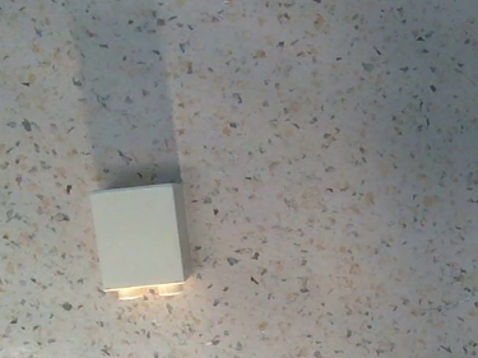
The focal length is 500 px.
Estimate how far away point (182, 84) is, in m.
0.197
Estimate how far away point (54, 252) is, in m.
0.202
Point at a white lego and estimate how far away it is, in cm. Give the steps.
Pixel: (138, 238)
Edge pixels: (135, 186), (146, 291)
Span in the image = √((146 - 135)² + (291 - 186)²) = 106 px
True span ≈ 4.0 cm
Depth = focal length · true span / span in the image = 500 · 4.0 / 106 = 18.9 cm
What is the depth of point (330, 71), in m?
0.198
